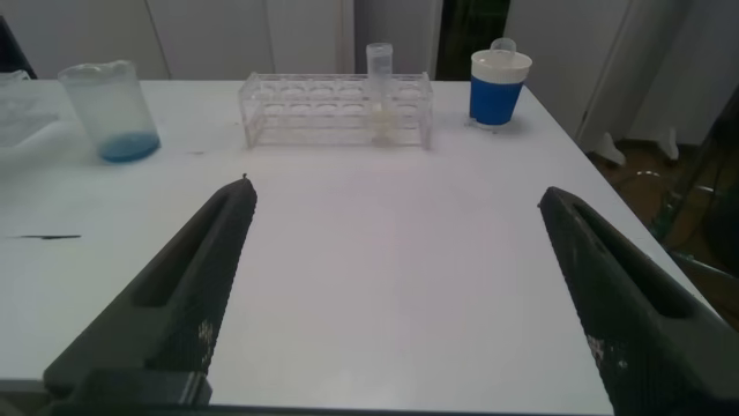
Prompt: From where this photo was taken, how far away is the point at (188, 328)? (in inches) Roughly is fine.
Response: 3

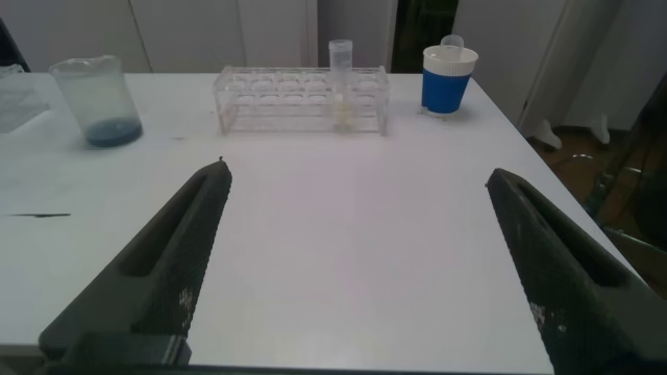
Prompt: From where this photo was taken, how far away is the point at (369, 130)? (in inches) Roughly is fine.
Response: 19

